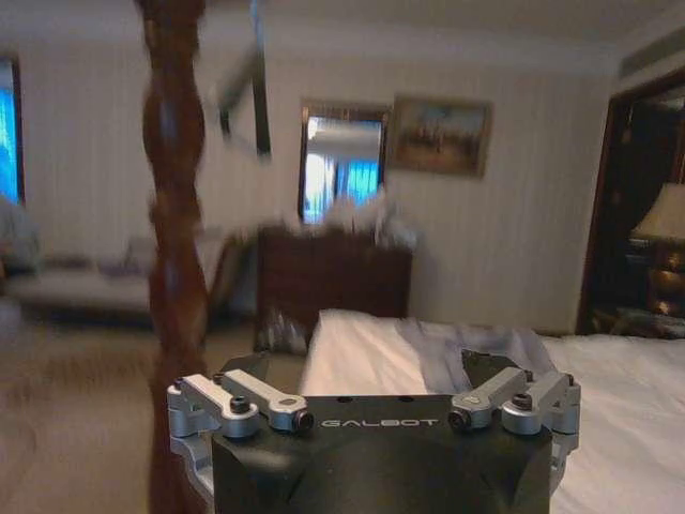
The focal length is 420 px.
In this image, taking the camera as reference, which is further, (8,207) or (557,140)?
(557,140)

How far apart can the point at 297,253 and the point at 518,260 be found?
1.954 metres

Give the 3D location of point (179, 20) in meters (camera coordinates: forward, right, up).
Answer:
(0.545, -0.215, 0.314)

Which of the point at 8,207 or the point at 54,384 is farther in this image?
the point at 8,207

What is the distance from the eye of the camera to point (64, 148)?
3.588m

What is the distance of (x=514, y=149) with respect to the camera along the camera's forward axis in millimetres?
3567

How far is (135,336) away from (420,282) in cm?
234.4

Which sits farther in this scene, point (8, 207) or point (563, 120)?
point (563, 120)

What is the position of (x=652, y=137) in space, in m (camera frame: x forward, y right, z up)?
(3.192, 2.351, 0.952)

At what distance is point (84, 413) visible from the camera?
2.057 m

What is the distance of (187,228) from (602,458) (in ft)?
3.025

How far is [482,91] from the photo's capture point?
350.1cm

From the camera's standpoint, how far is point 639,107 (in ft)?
10.819

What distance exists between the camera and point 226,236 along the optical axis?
2935mm

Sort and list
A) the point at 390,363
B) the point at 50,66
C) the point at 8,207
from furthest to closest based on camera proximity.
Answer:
the point at 50,66
the point at 8,207
the point at 390,363

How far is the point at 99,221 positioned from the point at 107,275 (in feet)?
2.130

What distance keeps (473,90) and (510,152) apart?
1.980 ft

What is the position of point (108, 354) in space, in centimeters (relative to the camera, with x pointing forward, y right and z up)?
(278.4, -156.9, -61.8)

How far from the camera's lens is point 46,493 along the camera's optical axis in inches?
59.54

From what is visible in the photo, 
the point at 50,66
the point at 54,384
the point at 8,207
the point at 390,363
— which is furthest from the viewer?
the point at 50,66

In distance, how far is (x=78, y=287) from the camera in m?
3.028

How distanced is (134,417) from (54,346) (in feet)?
4.087

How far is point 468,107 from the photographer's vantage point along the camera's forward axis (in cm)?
351.7
